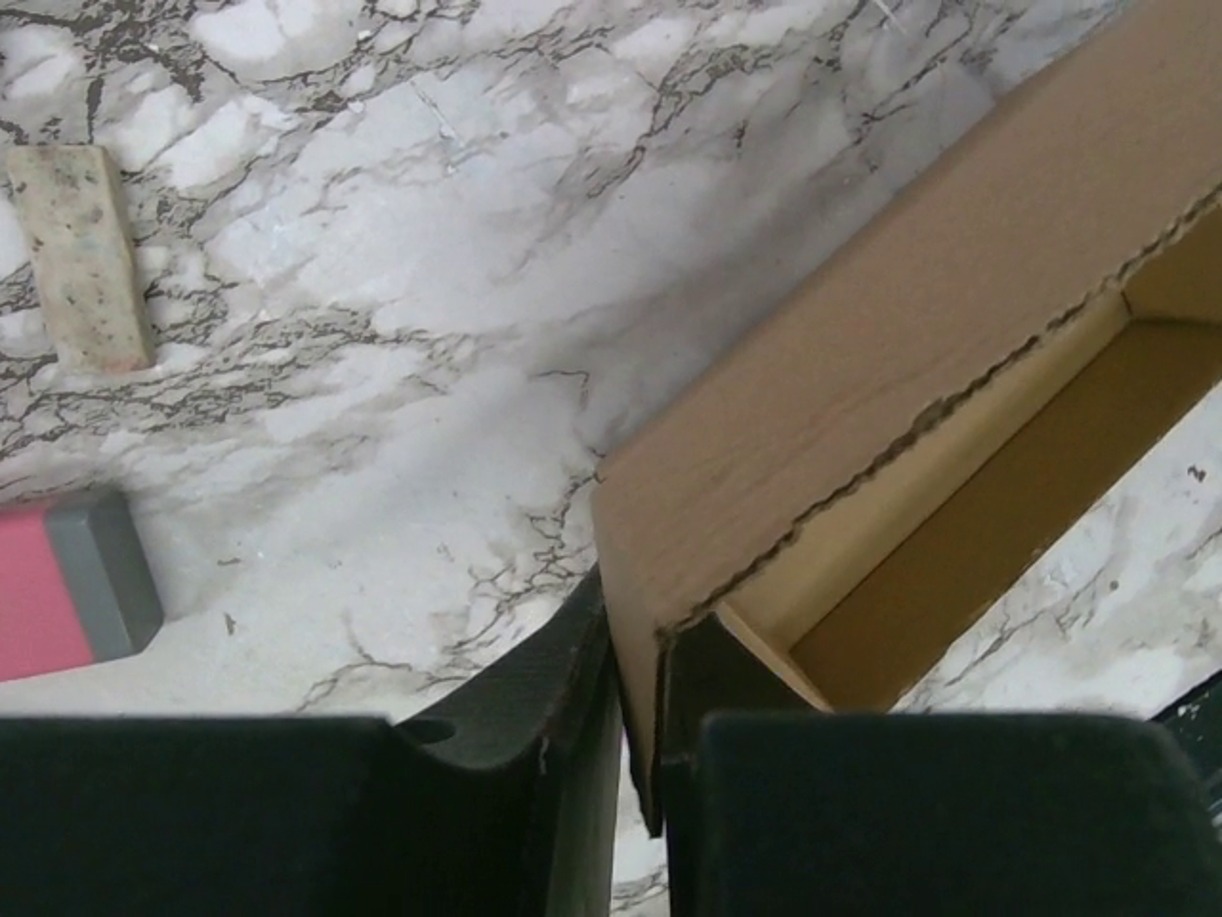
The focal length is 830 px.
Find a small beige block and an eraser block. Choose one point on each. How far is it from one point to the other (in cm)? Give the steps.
Small beige block: at (65, 180), depth ≈ 19.3 cm
Eraser block: at (20, 597), depth ≈ 20.5 cm
Offset across the image ≈ 10.2 cm
Depth offset = 20.5 - 19.3 = 1.2 cm
Total distance = sqrt(offset across the image^2 + depth offset^2) = sqrt(10.2^2 + 1.2^2) = 10.3 cm
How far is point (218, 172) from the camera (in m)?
0.21
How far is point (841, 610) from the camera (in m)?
0.28
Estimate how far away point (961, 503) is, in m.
0.28
